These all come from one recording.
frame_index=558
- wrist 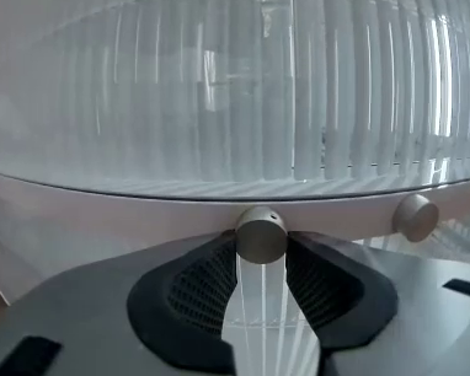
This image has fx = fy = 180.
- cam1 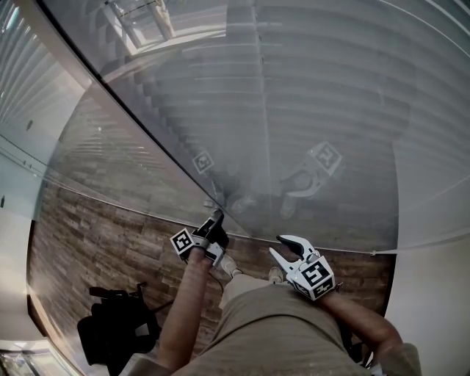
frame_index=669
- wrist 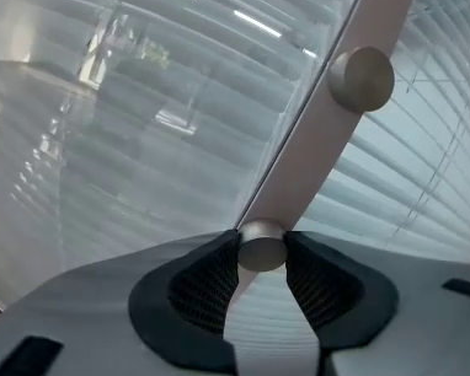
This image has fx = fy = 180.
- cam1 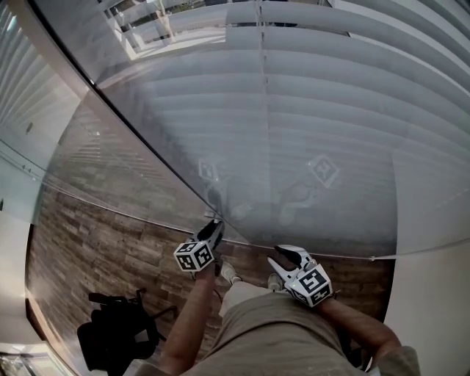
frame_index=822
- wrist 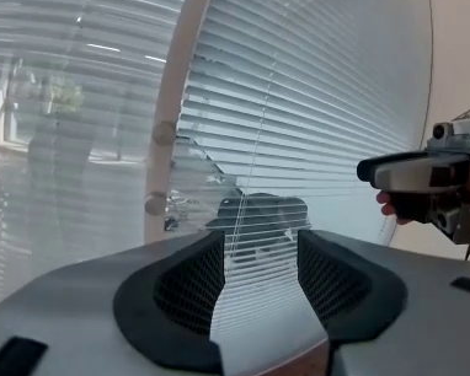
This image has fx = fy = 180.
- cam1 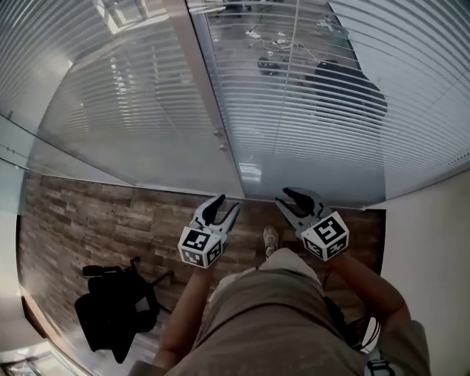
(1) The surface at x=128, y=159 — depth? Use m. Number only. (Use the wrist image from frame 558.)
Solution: 0.140
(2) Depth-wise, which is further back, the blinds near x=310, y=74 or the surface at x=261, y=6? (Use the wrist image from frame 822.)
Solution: blinds near x=310, y=74
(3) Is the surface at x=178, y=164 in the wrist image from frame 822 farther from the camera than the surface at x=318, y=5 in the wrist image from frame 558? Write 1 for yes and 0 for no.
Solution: 1
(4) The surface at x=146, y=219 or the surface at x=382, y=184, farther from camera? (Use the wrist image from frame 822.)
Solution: surface at x=146, y=219
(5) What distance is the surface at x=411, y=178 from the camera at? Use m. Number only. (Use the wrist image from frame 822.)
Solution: 0.131
